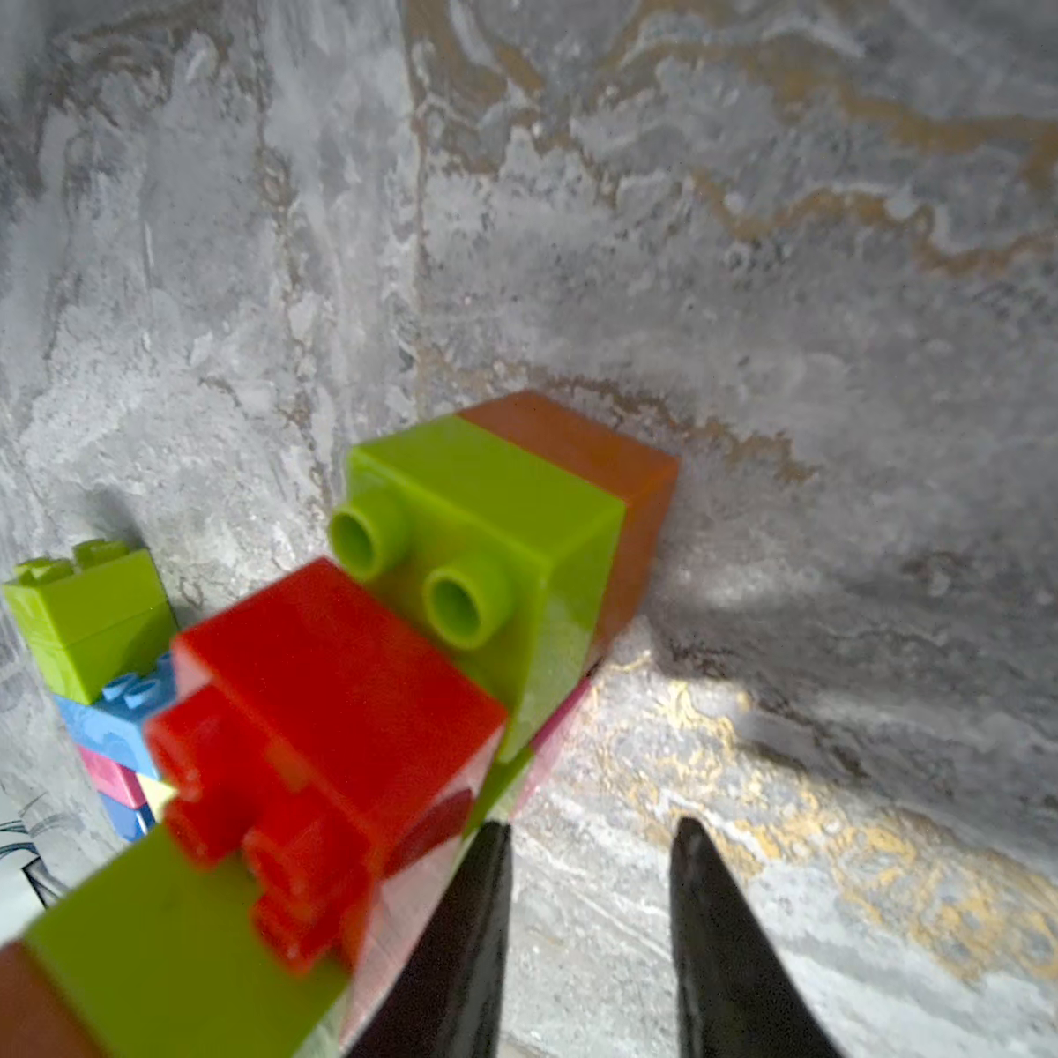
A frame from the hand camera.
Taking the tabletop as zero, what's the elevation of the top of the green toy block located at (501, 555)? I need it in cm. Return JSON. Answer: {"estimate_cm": 4.3}
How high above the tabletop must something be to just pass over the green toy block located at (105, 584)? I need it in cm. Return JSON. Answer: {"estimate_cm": 3.1}
